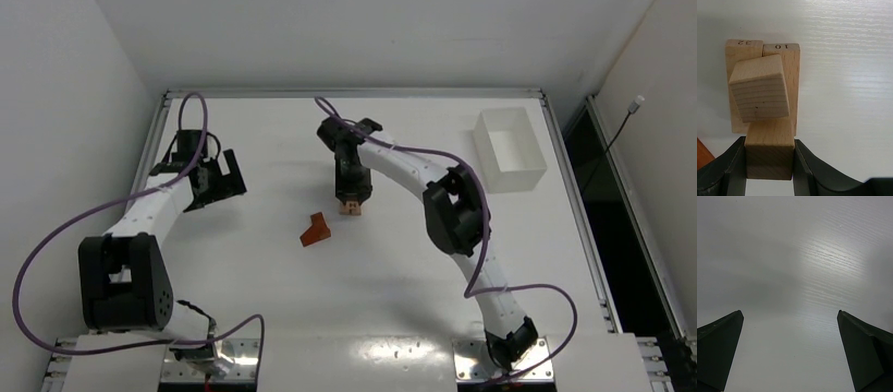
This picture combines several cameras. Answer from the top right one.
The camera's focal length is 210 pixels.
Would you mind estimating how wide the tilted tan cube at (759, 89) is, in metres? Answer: 0.032 m.
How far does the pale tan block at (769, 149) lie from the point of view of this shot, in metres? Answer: 0.122 m.
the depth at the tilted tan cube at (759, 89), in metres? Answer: 0.116 m.
